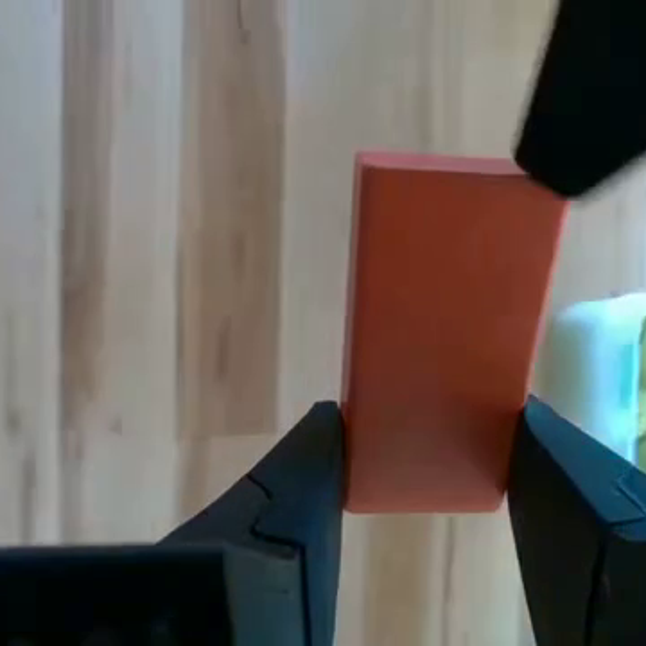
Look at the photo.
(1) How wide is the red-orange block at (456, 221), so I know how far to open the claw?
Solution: roughly 2.9 cm
